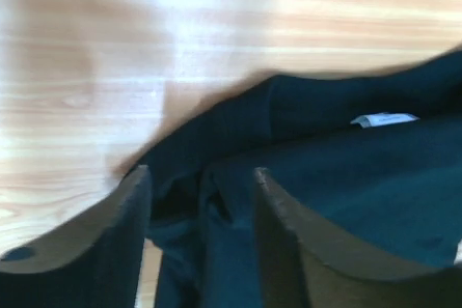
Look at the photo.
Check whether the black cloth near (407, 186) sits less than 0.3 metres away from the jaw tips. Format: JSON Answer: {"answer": true}
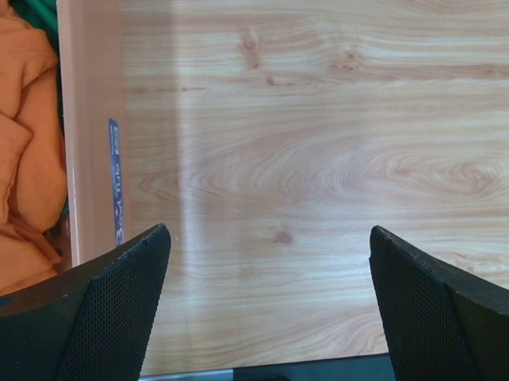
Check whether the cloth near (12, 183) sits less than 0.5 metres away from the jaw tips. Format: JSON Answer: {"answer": true}
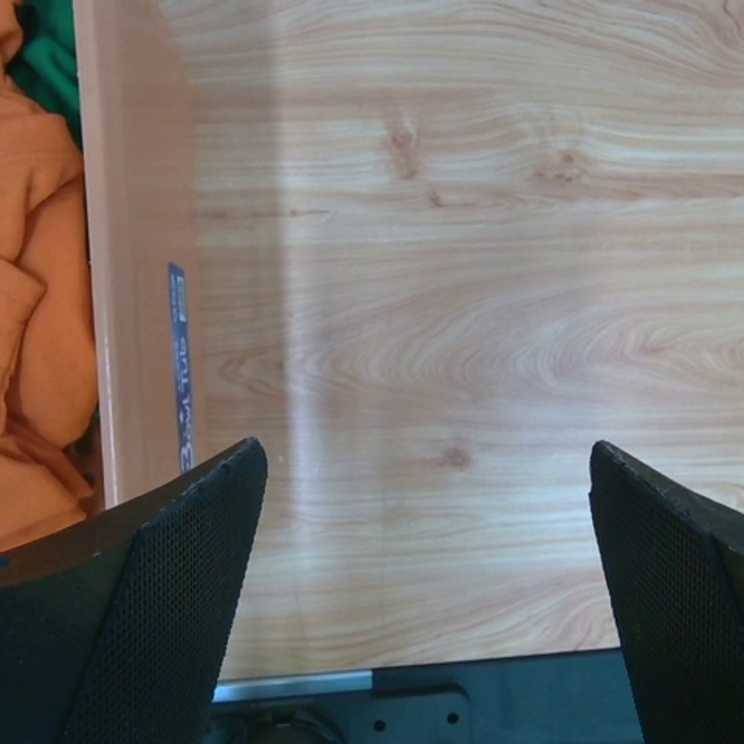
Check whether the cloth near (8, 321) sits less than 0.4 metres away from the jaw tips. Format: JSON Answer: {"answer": true}
